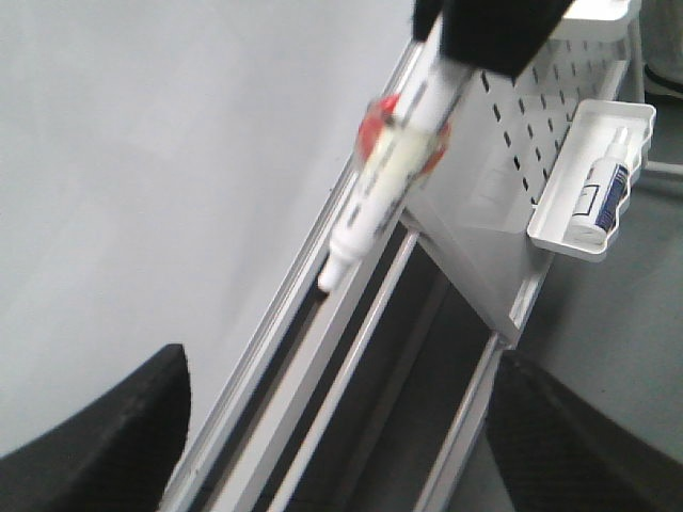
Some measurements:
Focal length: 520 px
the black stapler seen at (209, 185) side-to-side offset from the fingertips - No black stapler visible
forward distance from the gripper tips along the gripper's axis to the marker seen at (395, 172) - 4.6 cm
